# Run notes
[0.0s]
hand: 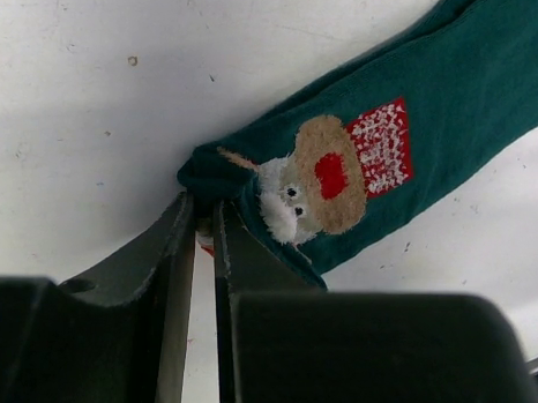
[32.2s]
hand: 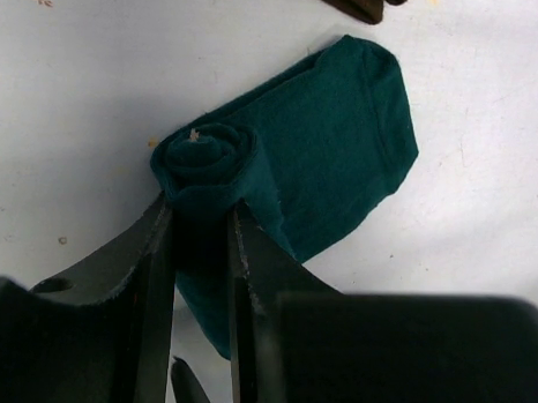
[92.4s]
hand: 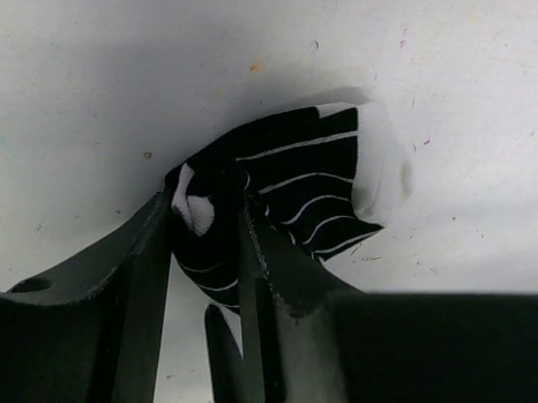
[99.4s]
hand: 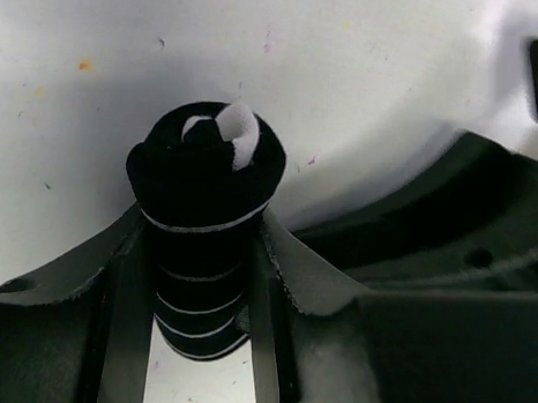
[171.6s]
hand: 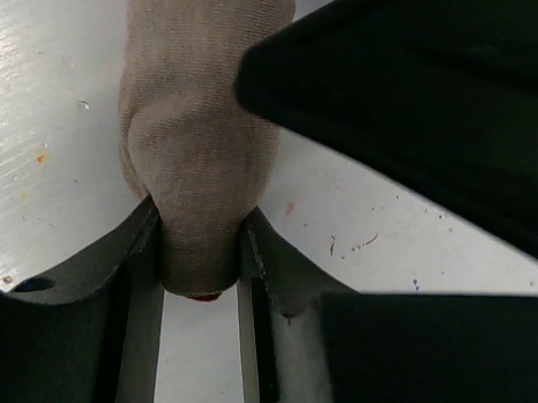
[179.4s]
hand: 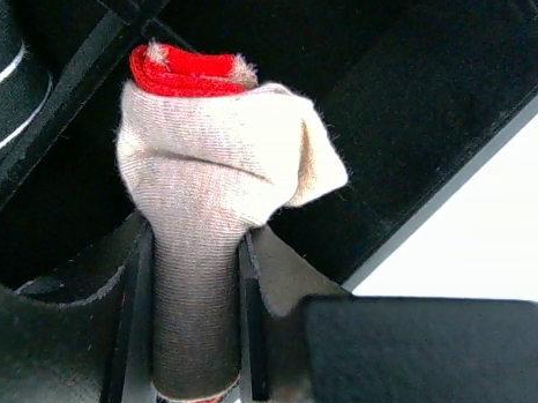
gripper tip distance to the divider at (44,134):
2 inches
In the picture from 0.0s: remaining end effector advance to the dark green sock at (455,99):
2 inches
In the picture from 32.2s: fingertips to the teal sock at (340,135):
3 inches
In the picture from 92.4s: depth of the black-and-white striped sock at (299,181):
6 inches
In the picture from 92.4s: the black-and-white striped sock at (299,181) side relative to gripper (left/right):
right
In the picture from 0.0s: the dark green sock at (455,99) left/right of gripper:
right
